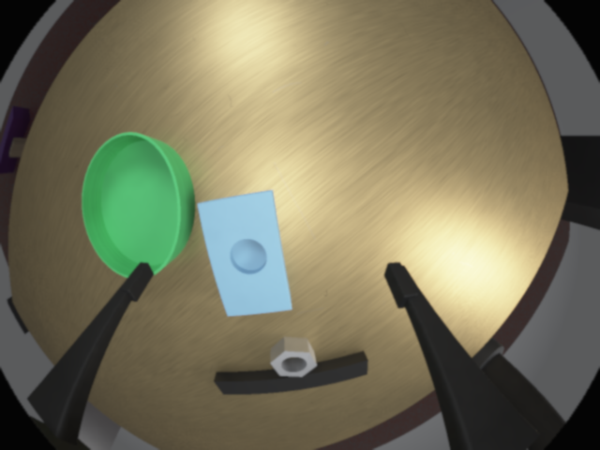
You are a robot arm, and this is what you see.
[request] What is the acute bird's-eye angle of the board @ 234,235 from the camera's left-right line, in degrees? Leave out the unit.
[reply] 82
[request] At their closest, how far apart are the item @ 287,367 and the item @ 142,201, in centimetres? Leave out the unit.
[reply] 10.1
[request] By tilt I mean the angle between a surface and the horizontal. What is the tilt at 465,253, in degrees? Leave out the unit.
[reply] 0
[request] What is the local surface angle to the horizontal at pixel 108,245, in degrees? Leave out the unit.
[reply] 87
